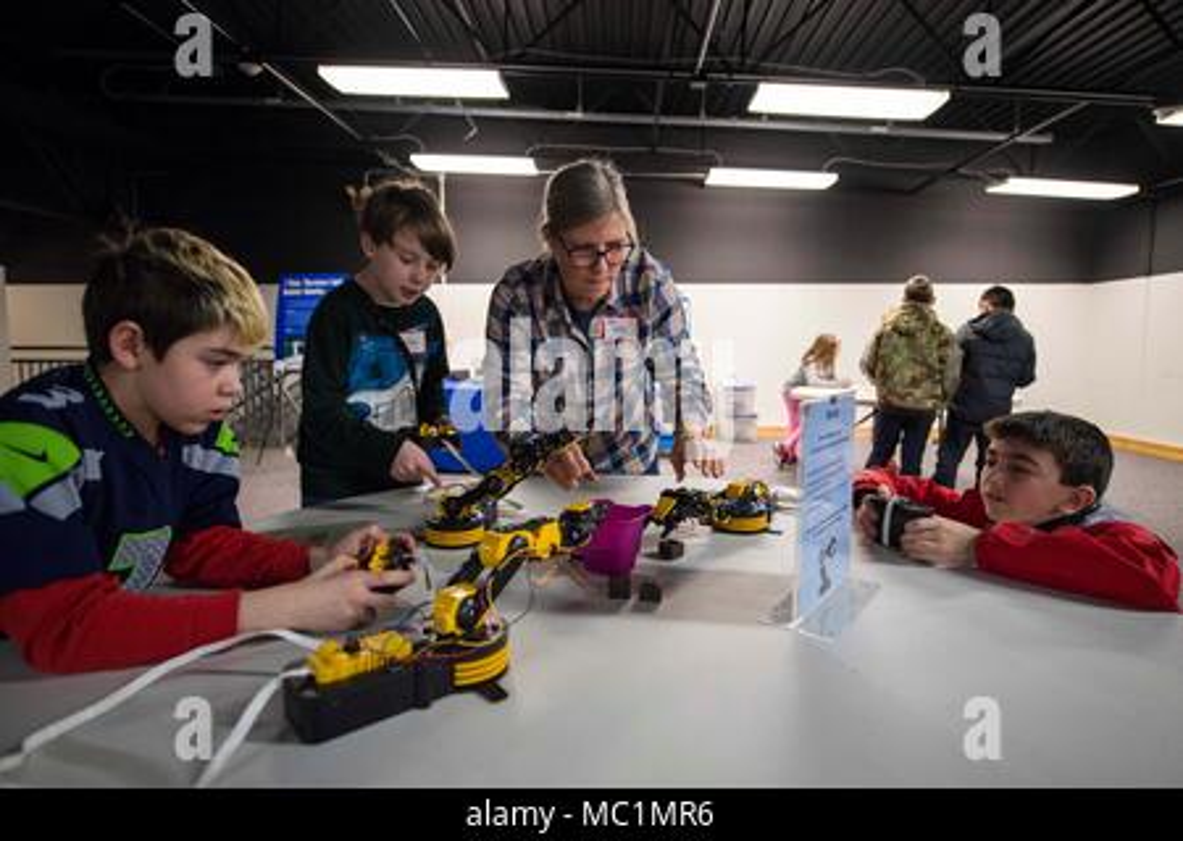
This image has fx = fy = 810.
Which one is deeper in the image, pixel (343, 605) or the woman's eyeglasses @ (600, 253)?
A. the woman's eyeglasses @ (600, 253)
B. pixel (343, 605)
A
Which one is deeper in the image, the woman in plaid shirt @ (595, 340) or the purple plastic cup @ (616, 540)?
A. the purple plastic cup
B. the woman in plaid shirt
B
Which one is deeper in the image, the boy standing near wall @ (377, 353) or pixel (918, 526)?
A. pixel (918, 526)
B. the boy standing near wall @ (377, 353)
B
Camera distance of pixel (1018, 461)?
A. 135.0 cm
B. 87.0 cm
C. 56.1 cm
A
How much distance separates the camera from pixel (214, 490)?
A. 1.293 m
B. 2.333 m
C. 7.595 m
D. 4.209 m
A
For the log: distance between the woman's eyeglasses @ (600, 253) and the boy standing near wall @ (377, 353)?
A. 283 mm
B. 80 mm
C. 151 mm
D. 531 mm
D
